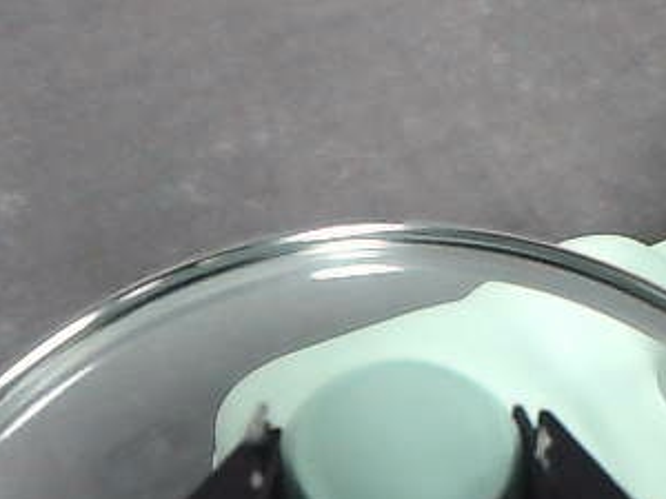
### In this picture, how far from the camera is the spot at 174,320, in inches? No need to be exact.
7in

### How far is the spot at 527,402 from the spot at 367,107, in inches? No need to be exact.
13in

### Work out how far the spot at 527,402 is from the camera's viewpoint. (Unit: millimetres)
176mm

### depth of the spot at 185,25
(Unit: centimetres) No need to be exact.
54cm

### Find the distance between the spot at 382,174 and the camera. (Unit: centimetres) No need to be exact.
48cm

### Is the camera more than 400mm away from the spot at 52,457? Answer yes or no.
No

